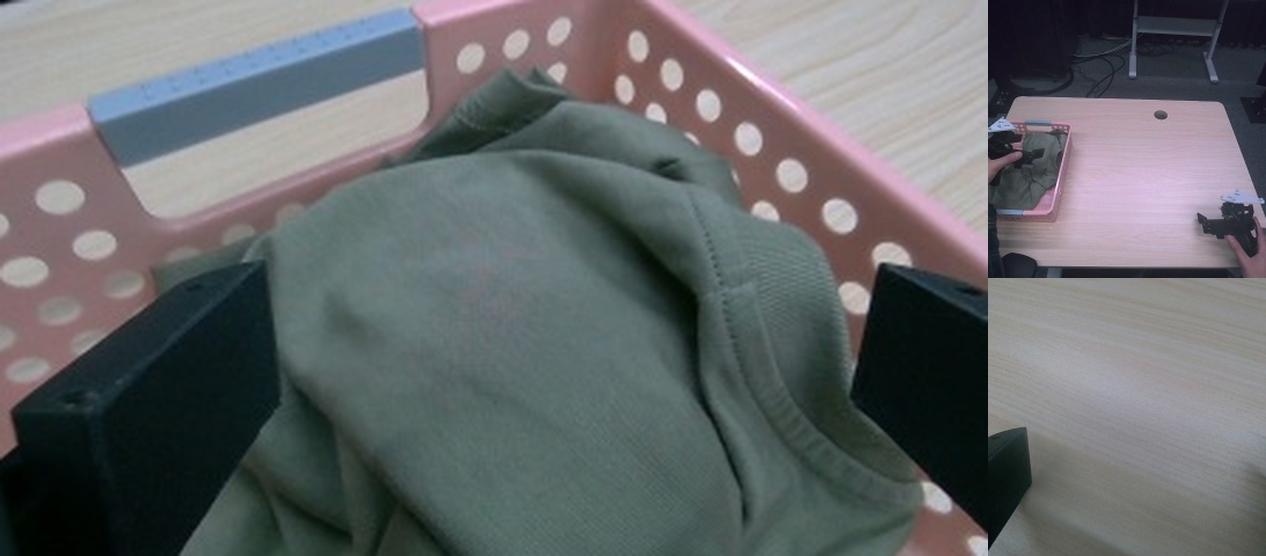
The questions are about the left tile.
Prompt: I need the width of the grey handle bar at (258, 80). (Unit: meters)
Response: The grey handle bar at (258, 80): about 0.016 meters.

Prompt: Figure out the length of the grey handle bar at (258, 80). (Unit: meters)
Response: My estimate is 0.077 meters.

